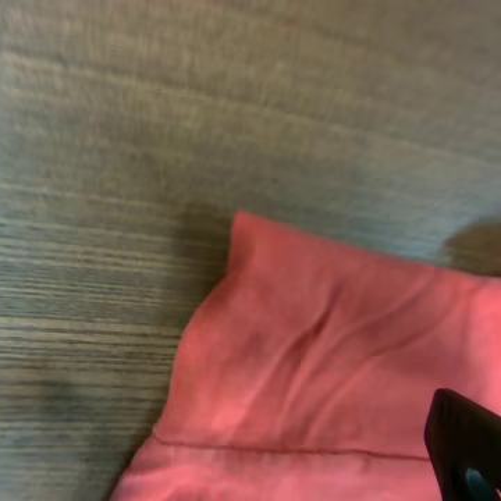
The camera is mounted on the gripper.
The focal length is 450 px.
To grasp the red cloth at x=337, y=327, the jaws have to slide right.
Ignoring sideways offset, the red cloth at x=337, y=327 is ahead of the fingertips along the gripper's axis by 4.7 cm.
